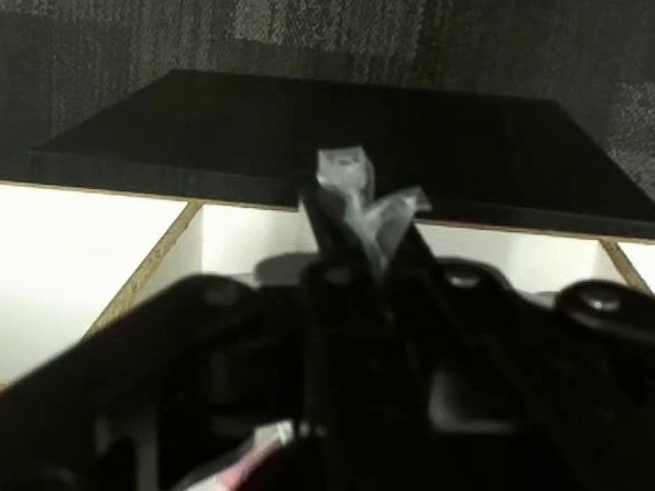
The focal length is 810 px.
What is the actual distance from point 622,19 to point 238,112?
19.18 inches

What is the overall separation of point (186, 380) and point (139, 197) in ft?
1.76

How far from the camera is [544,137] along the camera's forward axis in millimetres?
868

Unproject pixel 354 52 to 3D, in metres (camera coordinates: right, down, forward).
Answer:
(0.033, -0.250, 1.059)

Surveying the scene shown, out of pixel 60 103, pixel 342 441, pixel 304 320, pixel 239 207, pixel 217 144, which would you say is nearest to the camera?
pixel 342 441

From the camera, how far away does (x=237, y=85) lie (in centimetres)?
99.3

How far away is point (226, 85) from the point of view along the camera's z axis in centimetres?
98.8

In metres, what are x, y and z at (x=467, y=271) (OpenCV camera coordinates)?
(0.022, 0.004, 0.134)

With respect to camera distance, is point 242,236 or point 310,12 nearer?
point 242,236

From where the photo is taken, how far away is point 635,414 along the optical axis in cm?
9.7

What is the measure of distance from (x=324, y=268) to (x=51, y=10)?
3.492ft

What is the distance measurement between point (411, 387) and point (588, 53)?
1.02 meters

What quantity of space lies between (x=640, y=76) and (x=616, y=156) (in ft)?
0.33

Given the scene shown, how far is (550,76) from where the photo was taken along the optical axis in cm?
105.3

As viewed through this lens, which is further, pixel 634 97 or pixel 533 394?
pixel 634 97

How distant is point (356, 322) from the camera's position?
114 millimetres

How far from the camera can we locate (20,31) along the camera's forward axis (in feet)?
3.54

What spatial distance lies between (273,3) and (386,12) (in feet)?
0.47

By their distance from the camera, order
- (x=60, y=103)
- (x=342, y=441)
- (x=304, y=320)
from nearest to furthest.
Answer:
1. (x=342, y=441)
2. (x=304, y=320)
3. (x=60, y=103)

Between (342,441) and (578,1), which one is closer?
(342,441)

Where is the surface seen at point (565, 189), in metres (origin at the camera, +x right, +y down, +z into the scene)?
(0.186, -0.046, 0.687)

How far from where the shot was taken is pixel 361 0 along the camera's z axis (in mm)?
1036

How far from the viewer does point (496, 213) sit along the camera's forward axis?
2.080ft
